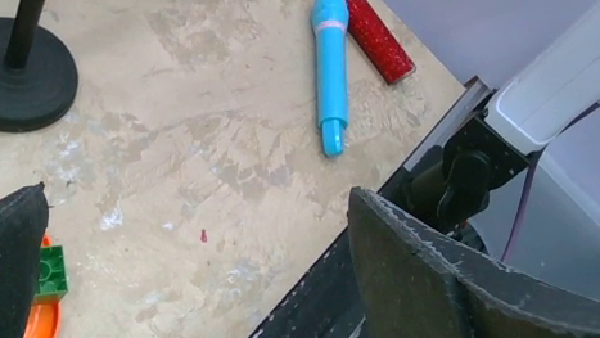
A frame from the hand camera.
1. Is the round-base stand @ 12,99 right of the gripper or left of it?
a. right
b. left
b. left
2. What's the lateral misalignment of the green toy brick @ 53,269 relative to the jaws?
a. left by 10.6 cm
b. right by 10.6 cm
a. left by 10.6 cm
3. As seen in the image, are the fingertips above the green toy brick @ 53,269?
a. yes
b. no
a. yes
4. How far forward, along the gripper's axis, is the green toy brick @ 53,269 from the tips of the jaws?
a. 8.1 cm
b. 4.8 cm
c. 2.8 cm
a. 8.1 cm
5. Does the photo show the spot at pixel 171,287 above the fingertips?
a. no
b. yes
a. no
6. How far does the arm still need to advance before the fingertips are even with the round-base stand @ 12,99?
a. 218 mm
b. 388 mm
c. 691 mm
a. 218 mm
